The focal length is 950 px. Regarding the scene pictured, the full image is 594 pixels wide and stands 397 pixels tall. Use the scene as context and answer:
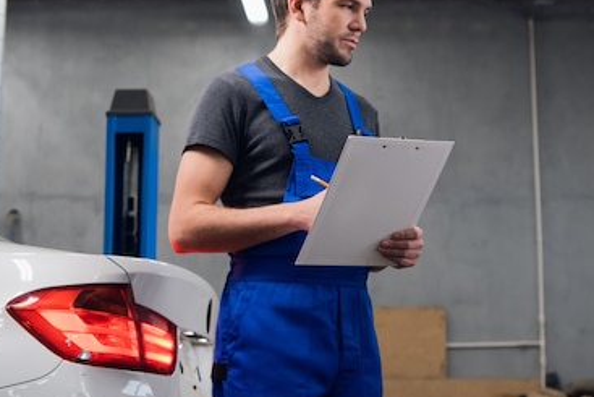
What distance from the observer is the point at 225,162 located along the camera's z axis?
6.24 ft

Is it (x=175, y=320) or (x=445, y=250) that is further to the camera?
(x=445, y=250)

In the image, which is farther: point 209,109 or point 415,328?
point 415,328

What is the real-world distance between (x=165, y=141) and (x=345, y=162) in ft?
24.5

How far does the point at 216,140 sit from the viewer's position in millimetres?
1879

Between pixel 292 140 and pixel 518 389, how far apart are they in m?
6.90

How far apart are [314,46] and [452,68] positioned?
7.18 m

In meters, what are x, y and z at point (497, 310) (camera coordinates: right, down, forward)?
(1.84, 1.02, 8.62)

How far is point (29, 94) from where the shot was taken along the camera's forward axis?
9218 millimetres

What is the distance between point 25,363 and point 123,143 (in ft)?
11.7

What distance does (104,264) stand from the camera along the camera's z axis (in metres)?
2.03

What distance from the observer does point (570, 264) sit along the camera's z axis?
8626 mm

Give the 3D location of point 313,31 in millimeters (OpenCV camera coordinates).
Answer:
(35, -349, 2017)

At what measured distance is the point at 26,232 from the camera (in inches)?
355

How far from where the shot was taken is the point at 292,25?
2.06 meters

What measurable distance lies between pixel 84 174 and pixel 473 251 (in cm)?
369

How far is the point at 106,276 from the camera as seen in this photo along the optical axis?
2.01 m

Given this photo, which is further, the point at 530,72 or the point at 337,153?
the point at 530,72

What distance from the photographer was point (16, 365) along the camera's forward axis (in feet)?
6.14

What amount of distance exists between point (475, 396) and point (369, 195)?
6895mm

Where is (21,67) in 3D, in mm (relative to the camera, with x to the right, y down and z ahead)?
(-2587, -1232, 9267)
